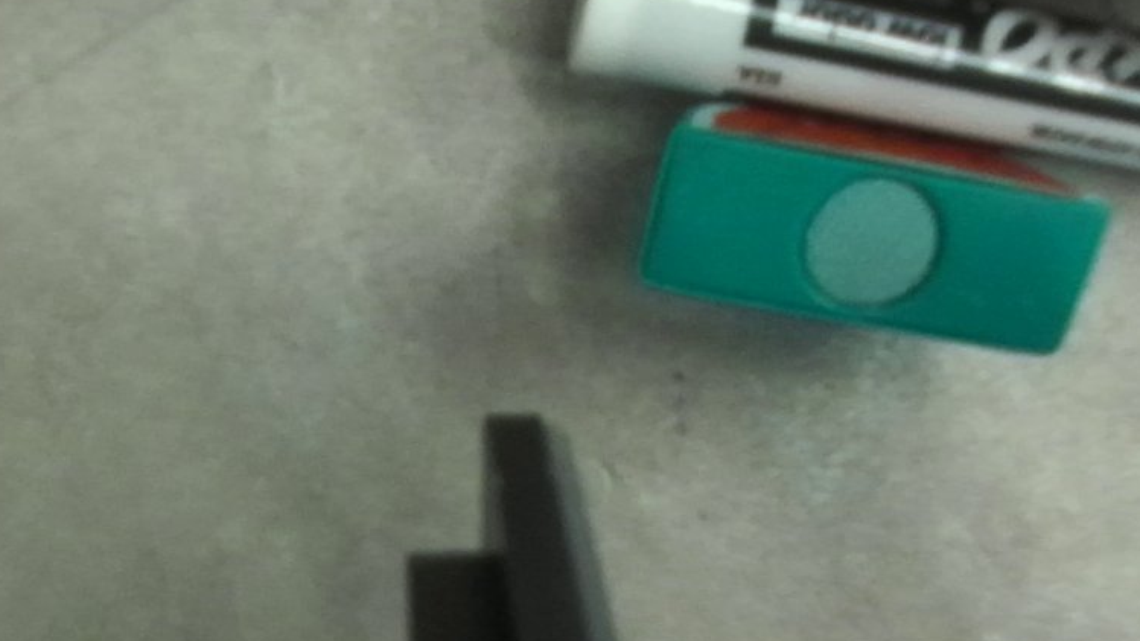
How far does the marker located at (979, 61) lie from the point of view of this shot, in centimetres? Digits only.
19.0

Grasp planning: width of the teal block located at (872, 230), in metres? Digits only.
0.023

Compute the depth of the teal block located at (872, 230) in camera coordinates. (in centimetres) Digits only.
19.1

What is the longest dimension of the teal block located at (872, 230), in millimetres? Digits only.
52

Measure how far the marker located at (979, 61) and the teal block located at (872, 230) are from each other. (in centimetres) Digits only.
2.3

